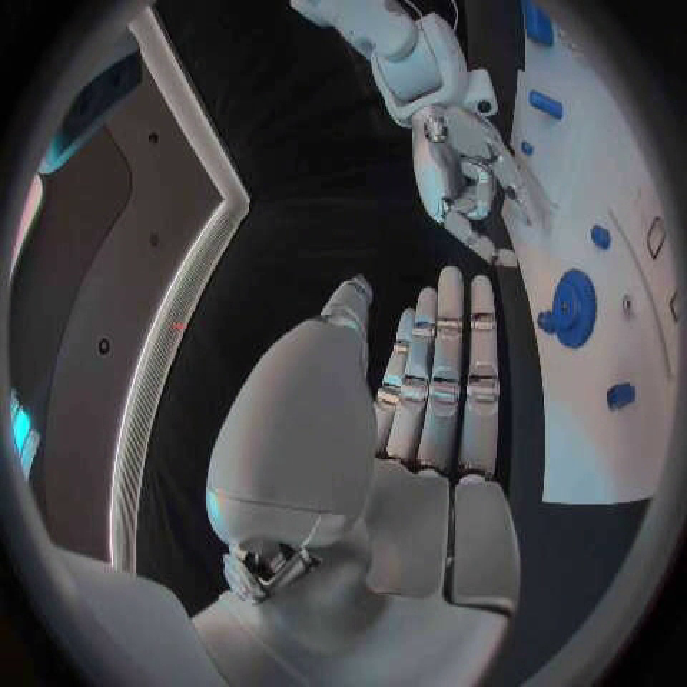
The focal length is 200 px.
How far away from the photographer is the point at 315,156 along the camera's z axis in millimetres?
1217

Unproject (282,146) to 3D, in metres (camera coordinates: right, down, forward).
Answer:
(-0.496, -1.236, 1.193)

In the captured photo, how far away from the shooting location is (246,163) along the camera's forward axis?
4.314 ft

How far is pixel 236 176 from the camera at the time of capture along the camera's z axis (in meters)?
1.345

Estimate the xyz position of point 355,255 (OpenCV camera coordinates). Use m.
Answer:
(0.047, -0.347, 0.928)

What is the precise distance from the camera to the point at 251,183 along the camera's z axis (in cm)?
144.4

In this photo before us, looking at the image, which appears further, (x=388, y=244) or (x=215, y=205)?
(x=215, y=205)

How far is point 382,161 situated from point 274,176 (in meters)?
0.909

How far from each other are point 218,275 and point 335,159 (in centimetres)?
105.8

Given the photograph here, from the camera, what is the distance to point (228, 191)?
4.200 feet

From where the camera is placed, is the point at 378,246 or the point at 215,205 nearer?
the point at 378,246

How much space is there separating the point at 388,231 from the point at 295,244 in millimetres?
527

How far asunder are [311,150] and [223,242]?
857mm

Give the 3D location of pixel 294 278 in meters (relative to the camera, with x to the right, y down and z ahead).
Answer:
(-0.258, -0.260, 0.936)

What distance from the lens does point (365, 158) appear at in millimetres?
1153

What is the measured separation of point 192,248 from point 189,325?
18.81 inches

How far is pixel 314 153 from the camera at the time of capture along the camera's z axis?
47.39 inches

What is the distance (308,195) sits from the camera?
1.300 metres

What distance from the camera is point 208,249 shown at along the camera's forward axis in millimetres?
1114

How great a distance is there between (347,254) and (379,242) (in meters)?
0.174
